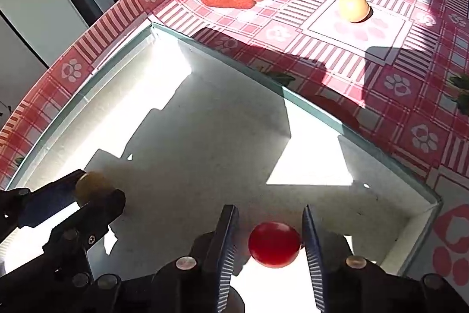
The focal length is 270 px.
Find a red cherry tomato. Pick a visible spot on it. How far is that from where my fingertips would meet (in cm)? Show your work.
Where the fingertips would meet: at (271, 219), depth ≈ 12.9 cm
Red cherry tomato: at (274, 242), depth ≈ 10.5 cm
Forward = object depth − fingertip depth = 10.5 − 12.9 = -2.4 cm
Right of the fingertips ≈ 0.1 cm
Down from the fingertips ≈ 0.3 cm
Total distance = √(forward² + right² + down²) = √((-2.4)² + 0.1² + 0.3²) = 2.4 cm
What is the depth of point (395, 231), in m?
0.12
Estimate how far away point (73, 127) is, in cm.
15.2
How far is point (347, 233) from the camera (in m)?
0.12
